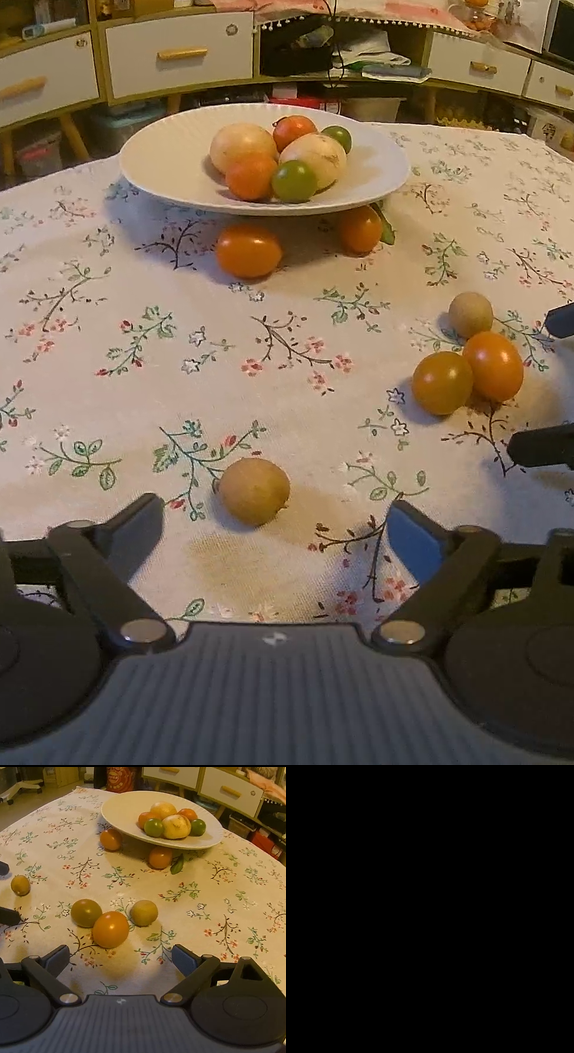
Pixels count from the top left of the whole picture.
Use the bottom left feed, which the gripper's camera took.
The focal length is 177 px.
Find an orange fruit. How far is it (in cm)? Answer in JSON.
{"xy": [110, 929], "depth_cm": 15.5}
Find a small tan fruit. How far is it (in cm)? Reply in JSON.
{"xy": [20, 884], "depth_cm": 19.1}
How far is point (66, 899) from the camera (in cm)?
20.1
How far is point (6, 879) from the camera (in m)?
0.219
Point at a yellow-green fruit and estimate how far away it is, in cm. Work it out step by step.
Pixel: (86, 912)
Edges: (76, 925), (94, 900)
Apparent size = sqrt((94 - 76)**2 + (925 - 900)**2) = 31 px
True size ~ 3.1 cm
Depth = focal length * true size / apparent size = 177 * 3.1 / 31 = 17.7 cm
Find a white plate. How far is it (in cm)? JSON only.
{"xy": [122, 808], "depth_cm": 28.6}
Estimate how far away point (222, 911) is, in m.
0.189
